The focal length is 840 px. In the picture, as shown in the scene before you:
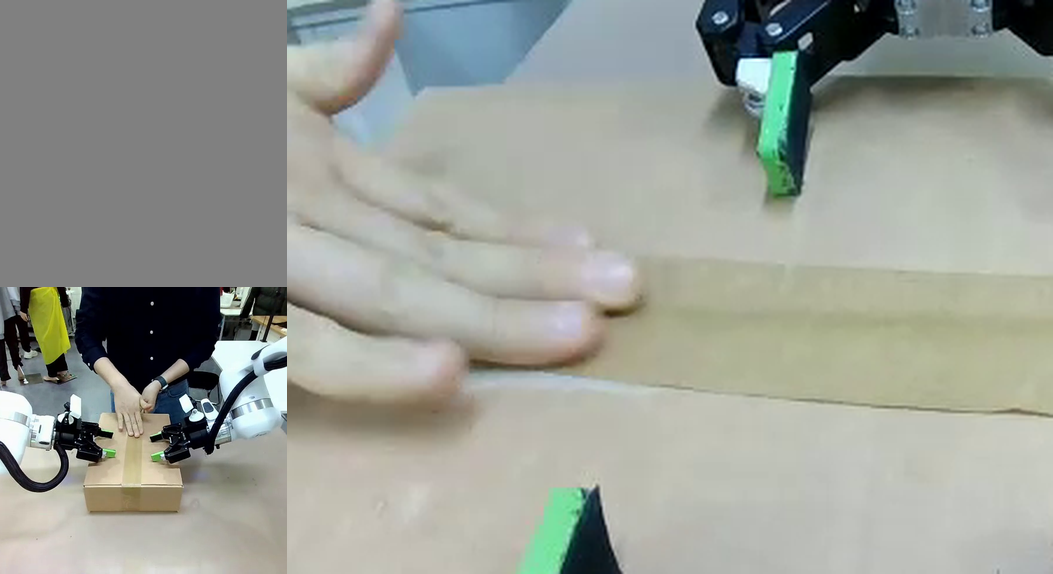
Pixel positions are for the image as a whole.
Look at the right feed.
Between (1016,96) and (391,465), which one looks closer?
(391,465)

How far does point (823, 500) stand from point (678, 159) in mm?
129

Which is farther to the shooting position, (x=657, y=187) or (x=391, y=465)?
(x=657, y=187)

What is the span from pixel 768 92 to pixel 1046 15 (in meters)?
0.085

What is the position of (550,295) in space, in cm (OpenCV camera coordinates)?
(-3.0, 0.2, 20.5)

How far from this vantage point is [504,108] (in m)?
0.303

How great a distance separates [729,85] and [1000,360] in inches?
5.06

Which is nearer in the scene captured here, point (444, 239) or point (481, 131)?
point (444, 239)

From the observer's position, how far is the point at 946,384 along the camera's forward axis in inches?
6.62

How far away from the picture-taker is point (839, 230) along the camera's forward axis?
0.212 m

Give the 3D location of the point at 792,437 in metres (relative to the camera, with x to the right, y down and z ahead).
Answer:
(0.024, 0.030, 0.166)

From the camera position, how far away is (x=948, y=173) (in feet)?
0.725

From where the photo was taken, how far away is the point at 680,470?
164 mm

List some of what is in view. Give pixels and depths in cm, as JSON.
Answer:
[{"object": "tape", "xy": [1025, 339], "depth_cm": 17.2}]

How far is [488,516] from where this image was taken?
0.163 metres

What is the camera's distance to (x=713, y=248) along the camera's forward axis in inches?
8.55

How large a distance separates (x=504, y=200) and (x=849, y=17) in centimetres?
11.9

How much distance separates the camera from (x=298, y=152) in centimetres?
19.2
